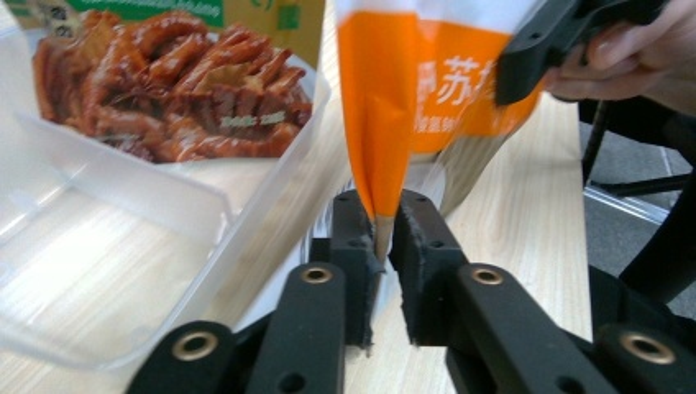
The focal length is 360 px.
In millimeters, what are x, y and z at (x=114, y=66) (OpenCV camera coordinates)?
(-122, -68, 186)

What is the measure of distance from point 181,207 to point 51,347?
88 millimetres

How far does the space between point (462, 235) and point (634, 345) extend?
21.0cm

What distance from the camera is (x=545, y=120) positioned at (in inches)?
15.01

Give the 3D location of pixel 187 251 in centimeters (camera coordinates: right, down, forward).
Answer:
(-9.6, 3.4, 21.4)

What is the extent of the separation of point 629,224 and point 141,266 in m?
1.32

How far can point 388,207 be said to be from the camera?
0.291ft

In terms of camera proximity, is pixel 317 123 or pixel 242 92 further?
pixel 317 123

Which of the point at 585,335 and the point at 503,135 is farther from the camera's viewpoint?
the point at 585,335

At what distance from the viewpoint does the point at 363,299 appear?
0.261 ft

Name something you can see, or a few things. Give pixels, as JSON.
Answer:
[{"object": "clear plastic container", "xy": [123, 247]}]

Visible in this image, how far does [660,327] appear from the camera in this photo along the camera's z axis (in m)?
0.31

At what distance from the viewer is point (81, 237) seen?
0.681ft

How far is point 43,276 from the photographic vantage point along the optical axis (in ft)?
0.63

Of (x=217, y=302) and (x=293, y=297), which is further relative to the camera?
(x=217, y=302)

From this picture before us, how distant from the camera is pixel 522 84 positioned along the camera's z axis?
12.8 cm

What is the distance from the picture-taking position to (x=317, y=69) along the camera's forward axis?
23.0cm

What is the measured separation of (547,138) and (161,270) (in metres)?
0.36
